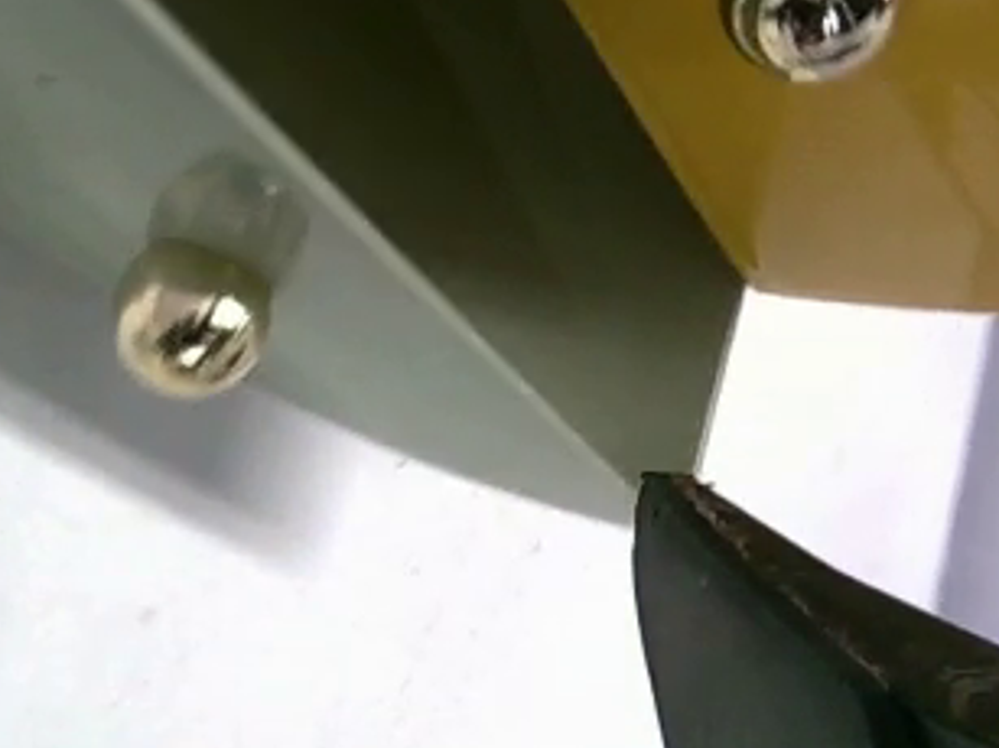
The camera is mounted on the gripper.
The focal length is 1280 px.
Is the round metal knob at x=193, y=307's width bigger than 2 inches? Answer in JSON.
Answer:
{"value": false}
